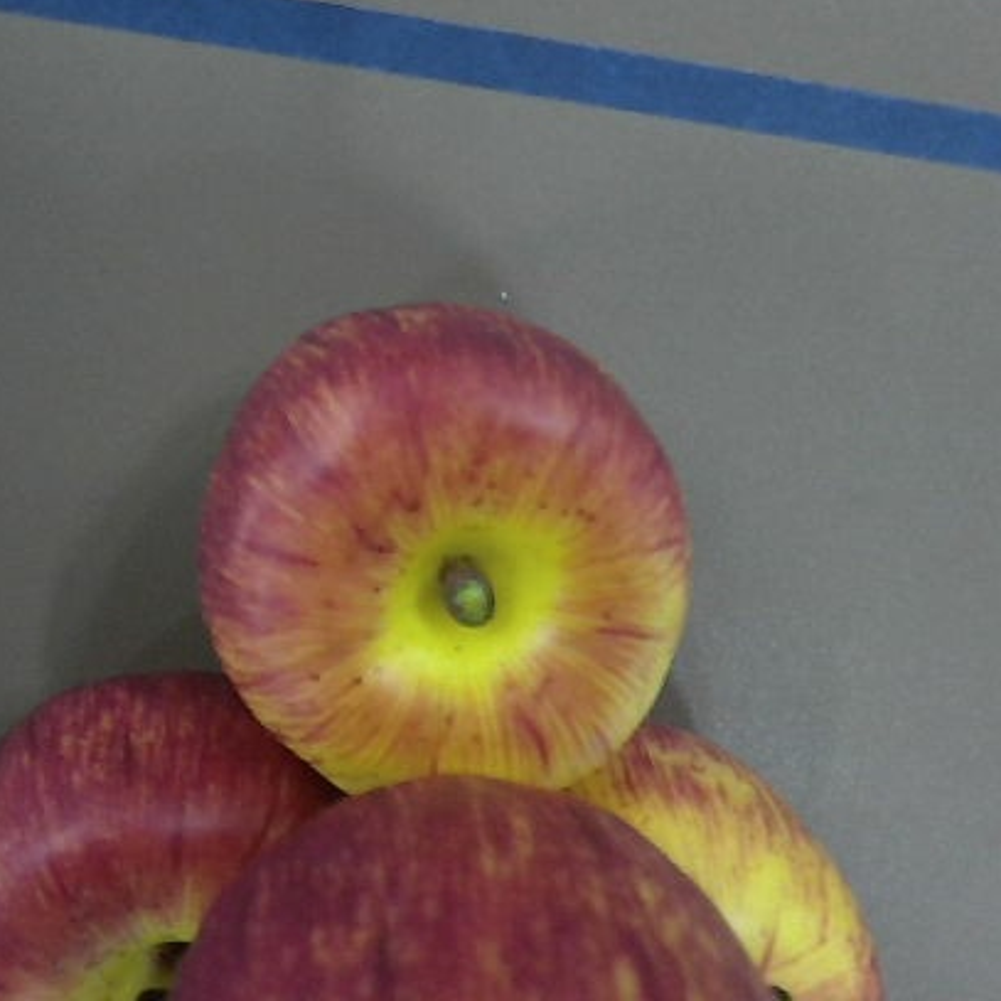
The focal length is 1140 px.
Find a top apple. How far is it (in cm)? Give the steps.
Location: (446, 539)
Edge pixels: (200, 552), (687, 541)
Apparent span = sqrt((687 - 200)^2 + (552 - 541)^2) = 487 px
True span ≈ 6.3 cm
Depth = focal length * true span / apparent span = 1140 * 6.3 / 487 = 14.7 cm
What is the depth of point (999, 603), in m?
0.211
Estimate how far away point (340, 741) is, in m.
0.143
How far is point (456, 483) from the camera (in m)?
0.139
